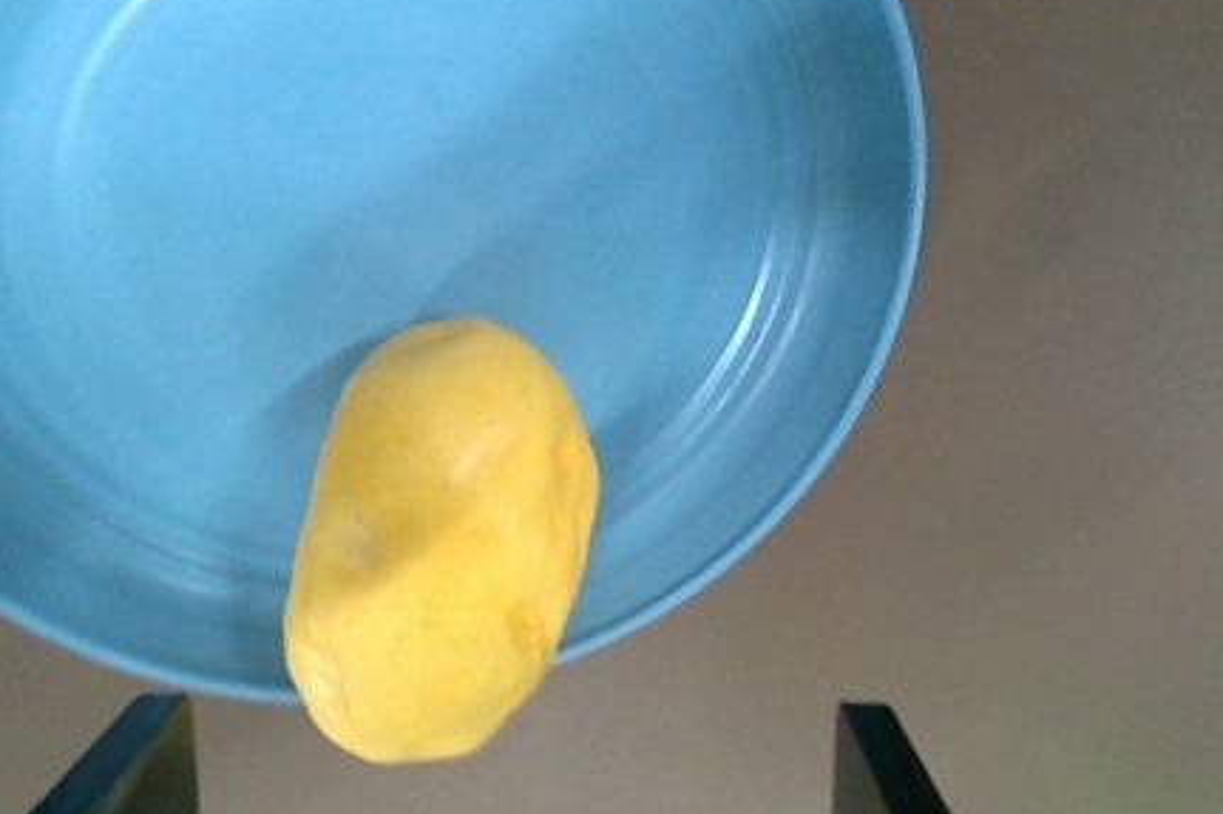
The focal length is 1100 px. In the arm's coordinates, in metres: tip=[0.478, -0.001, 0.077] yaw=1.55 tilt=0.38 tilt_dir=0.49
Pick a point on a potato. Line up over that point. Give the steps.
Potato: pixel (455, 483)
Where the gripper would land: (502, 611)
Gap right in the picture ≈ -0.005 m
Gap up in the picture ≈ 0.022 m
Picture right, in the arm's axes = (cos(yaw), sin(yaw)) = (cos(1.55), sin(1.55)) = (0.021, 1.000)
Picture up, in the arm's axes = (-sin(yaw), cos(yaw)) = (-1.000, 0.021)
Move = gap right * picture right + gap up * picture up = -0.005 * (0.021, 1.000) + 0.022 * (-1.000, 0.021) = (-0.022, -0.005) m
Target = tip + move = (0.478, -0.001) + (-0.022, -0.005) = (0.456, -0.006) m
Distance to move = sqrt((-0.022)^2 + (-0.005)^2) = 0.023 m
Already lined up (within 0.02 m)? 0.023 >= 0.02, so no
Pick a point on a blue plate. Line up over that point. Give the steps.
Blue plate: pixel (259, 7)
Where the gripper would land: (502, 611)
Gap right in the picture ≈ -0.031 m
Gap up in the picture ≈ 0.094 m
Picture right, in the arm's axes = (cos(yaw), sin(yaw)) = (cos(1.55), sin(1.55)) = (0.021, 1.000)
Picture up, in the arm's axes = (-sin(yaw), cos(yaw)) = (-1.000, 0.021)
Move = gap right * picture right + gap up * picture up = -0.031 * (0.021, 1.000) + 0.094 * (-1.000, 0.021) = (-0.095, -0.029) m
Target = tip + move = (0.478, -0.001) + (-0.095, -0.029) = (0.383, -0.030) m
Distance to move = sqrt((-0.095)^2 + (-0.029)^2) = 0.099 m
Already lined up (within 0.02 m)? 0.099 >= 0.02, so no
